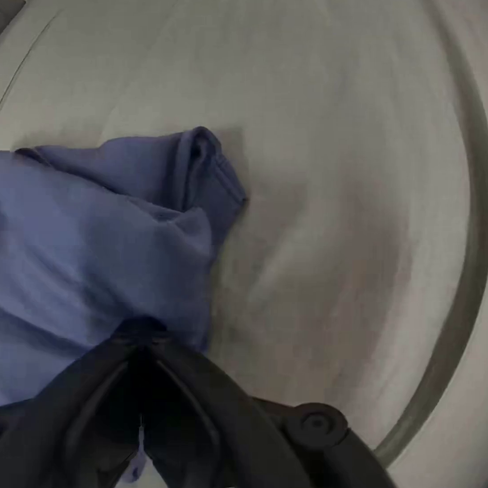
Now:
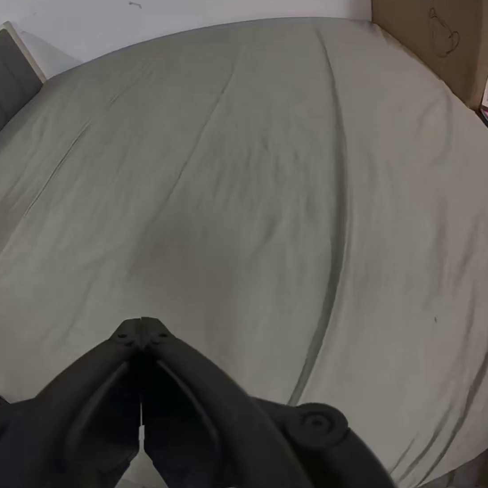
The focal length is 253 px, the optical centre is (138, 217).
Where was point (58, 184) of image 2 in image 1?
[16, 89]
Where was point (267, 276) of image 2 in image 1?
[343, 183]
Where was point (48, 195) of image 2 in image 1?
[5, 104]
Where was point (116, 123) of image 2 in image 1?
[86, 0]
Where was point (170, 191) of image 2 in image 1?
[143, 48]
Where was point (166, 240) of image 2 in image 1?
[133, 122]
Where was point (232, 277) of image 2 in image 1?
[265, 184]
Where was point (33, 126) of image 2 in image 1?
[9, 41]
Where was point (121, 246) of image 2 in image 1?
[69, 145]
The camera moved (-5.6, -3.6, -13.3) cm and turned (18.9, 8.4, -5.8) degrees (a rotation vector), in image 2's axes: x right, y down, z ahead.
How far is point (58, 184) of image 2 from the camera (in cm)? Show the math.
Match in image 1: (16, 89)
Lens distortion: too large to triangulate
Estimated depth ≈ 45.1 cm
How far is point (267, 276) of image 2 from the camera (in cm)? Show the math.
Match in image 1: (343, 183)
Lens distortion: too large to triangulate
Estimated depth ≈ 22.4 cm
